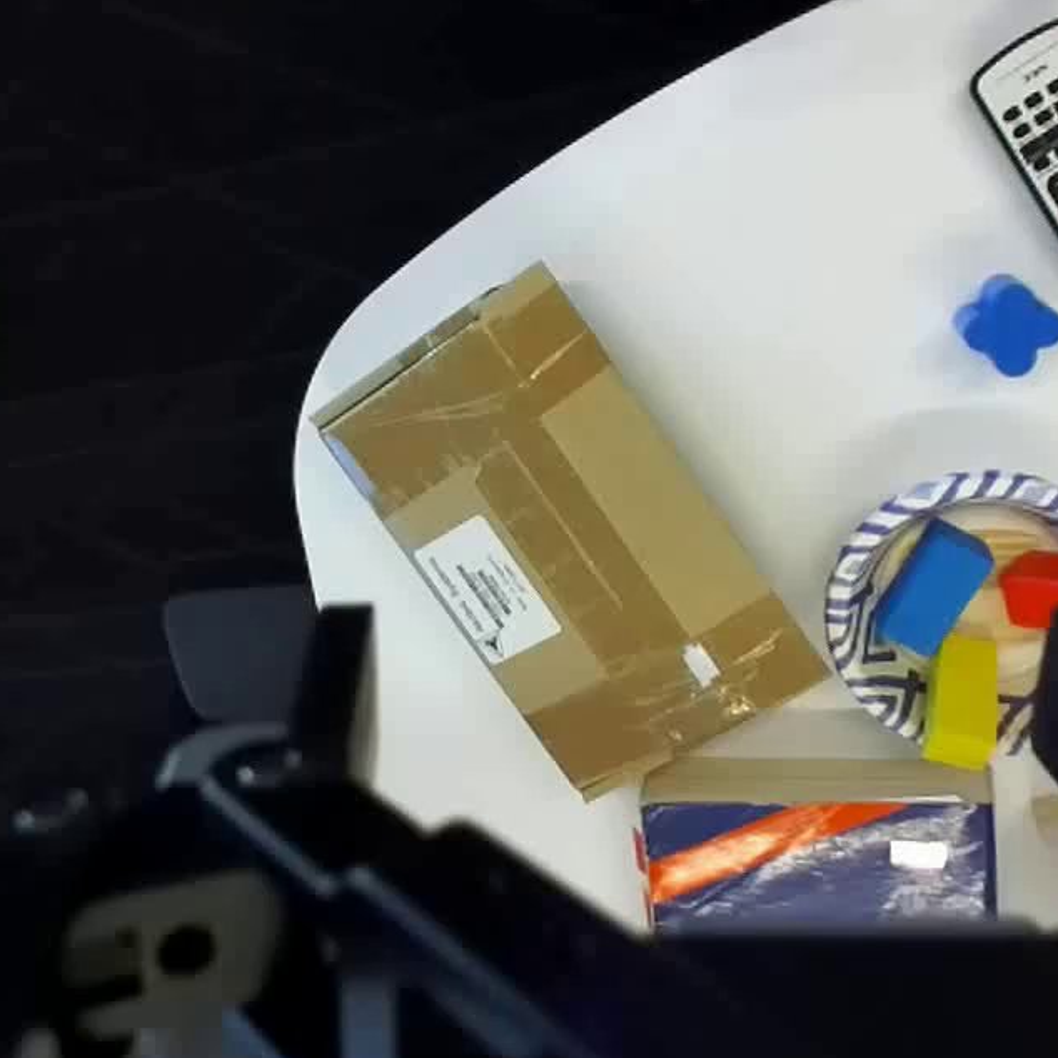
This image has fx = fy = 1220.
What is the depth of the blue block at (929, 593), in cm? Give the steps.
Real span ~ 6.5 cm
Endpoints: (898, 644), (968, 532)
Apparent span = sqrt((968 - 898)**2 + (644 - 532)**2) = 132 px
Depth = focal length * real span / apparent span = 1220 * 6.5 / 132 = 60.1 cm
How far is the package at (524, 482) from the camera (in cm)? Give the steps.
Real span ~ 25.7 cm
Endpoints: (422, 336), (705, 738)
Apparent span = sqrt((705 - 422)**2 + (738 - 336)**2) = 492 px
Depth = focal length * real span / apparent span = 1220 * 25.7 / 492 = 63.7 cm
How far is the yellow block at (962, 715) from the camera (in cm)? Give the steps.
Real span ~ 6.8 cm
Endpoints: (958, 766), (970, 636)
Apparent span = sqrt((970 - 958)**2 + (766 - 636)**2) = 131 px
Depth = focal length * real span / apparent span = 1220 * 6.8 / 131 = 63.3 cm
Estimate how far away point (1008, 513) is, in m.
0.608
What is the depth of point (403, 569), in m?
0.721
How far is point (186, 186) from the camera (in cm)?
152.3
